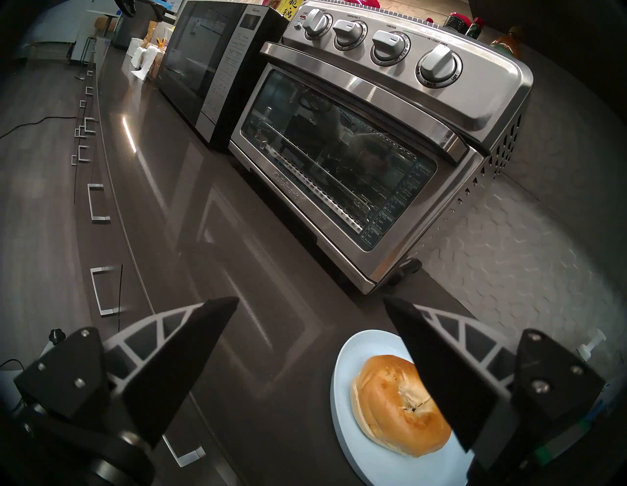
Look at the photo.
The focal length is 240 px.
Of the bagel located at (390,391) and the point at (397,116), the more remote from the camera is the point at (397,116).
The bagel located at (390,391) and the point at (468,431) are 0.150 m apart.
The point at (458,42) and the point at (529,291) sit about 0.530 m from each other.
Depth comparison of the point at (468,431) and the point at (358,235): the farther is the point at (358,235).
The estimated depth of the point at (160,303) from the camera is 0.186 m.
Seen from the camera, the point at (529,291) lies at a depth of 0.456 m.
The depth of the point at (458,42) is 0.211 m.
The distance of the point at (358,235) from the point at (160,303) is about 0.227 m.
